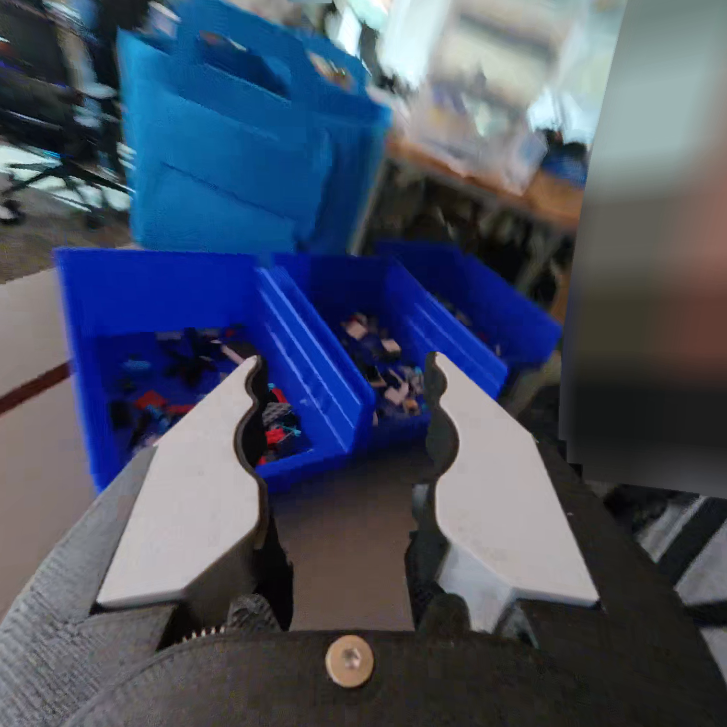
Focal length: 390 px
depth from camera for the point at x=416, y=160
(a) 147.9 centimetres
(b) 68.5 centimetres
a
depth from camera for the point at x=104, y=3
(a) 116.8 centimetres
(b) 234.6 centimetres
b
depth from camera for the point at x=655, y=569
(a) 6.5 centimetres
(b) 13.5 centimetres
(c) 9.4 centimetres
a
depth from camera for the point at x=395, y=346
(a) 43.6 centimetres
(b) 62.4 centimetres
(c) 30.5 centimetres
b
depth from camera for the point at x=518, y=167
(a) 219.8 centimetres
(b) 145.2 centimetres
b
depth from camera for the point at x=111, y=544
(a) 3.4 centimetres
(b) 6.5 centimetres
b
